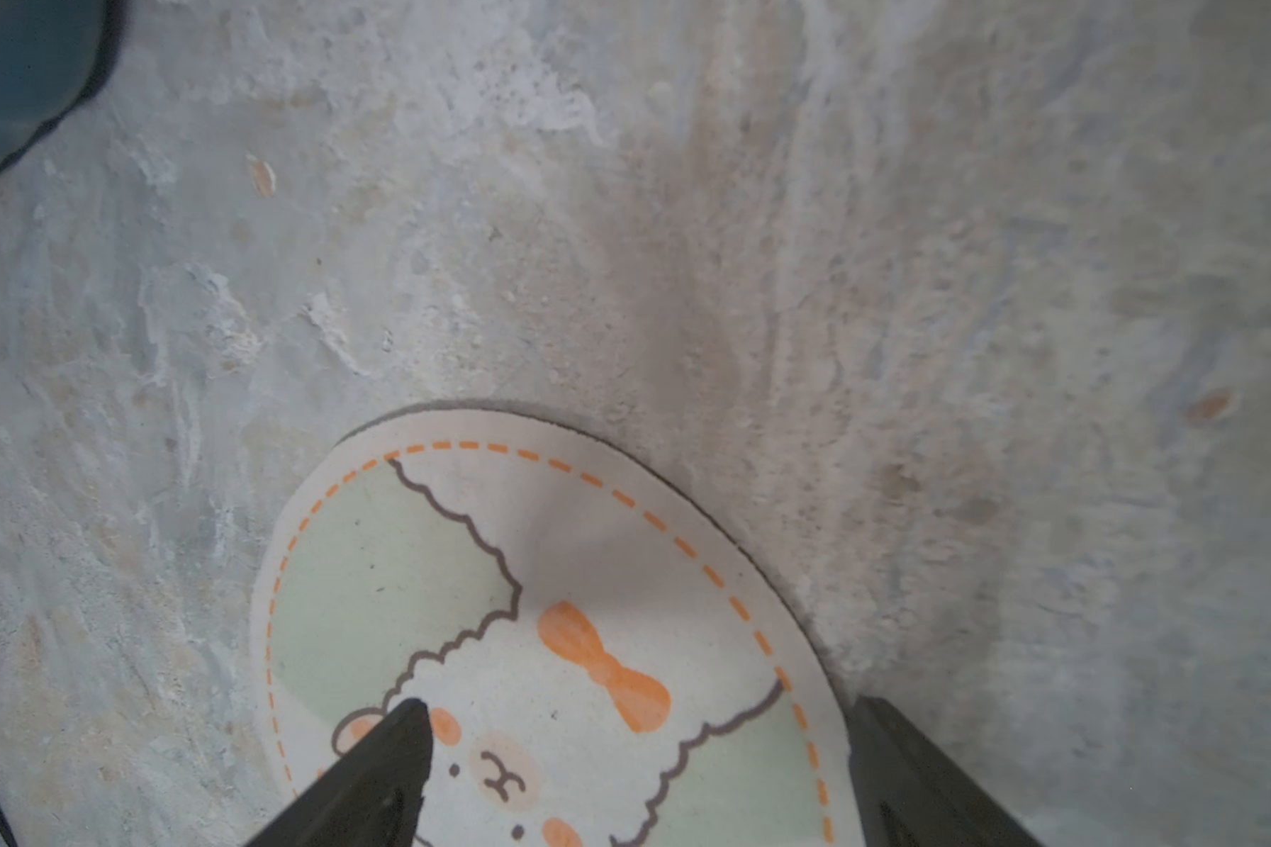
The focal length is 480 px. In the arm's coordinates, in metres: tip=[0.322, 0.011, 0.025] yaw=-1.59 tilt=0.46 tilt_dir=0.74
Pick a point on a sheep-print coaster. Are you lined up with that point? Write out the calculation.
Sheep-print coaster: at (490, 573)
Going straight down, the gripper lands at: (666, 667)
Gap right in the picture ≈ -0.046 m
Gap up in the picture ≈ 0.015 m
Picture right, in the arm's axes = (cos(yaw), sin(yaw)) = (cos(-1.59), sin(-1.59)) = (-0.019, -1.000)
Picture up, in the arm's axes = (-sin(yaw), cos(yaw)) = (1.000, -0.019)
Move = gap right * picture right + gap up * picture up = -0.046 * (-0.019, -1.000) + 0.015 * (1.000, -0.019) = (0.016, 0.046) m
Goal = tip + move = (0.322, 0.011) + (0.016, 0.046) = (0.338, 0.057) m
Length of the move = sqrt(0.016^2 + 0.046^2) = 0.049 m
Lined up (within 0.02 m)? 0.049 >= 0.02, so no
